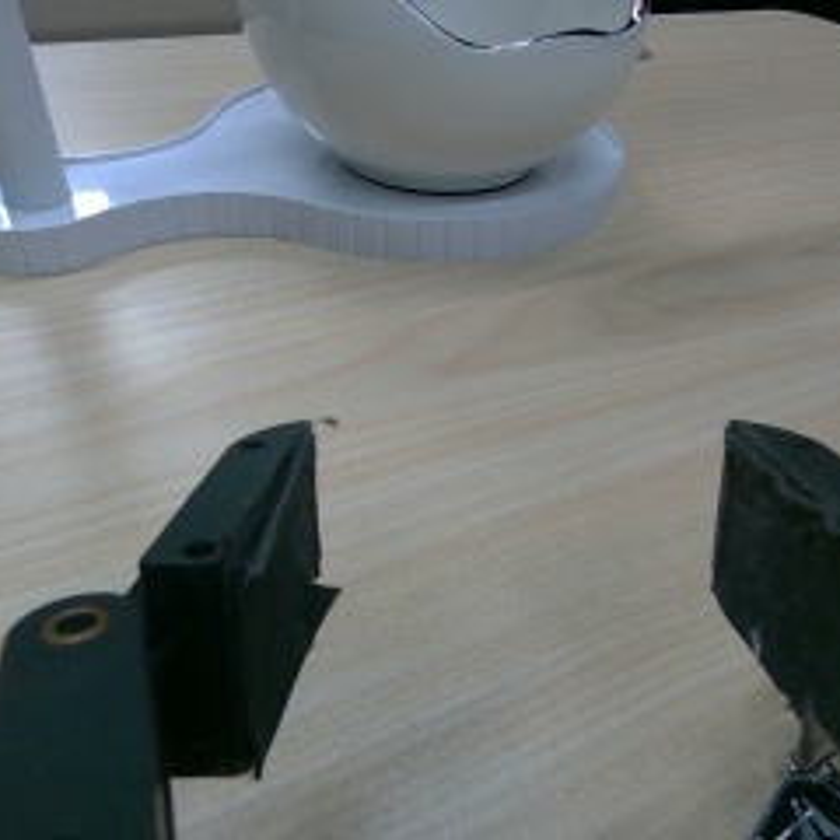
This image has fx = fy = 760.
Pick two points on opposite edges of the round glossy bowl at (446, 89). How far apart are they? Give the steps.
True span ≈ 10.8 cm
Edge pixels: (281, 96), (614, 96)
Span in the image = 614 − 281 = 333 px
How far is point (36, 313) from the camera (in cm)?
21.8
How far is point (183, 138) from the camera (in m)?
0.287
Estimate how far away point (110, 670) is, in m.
0.060
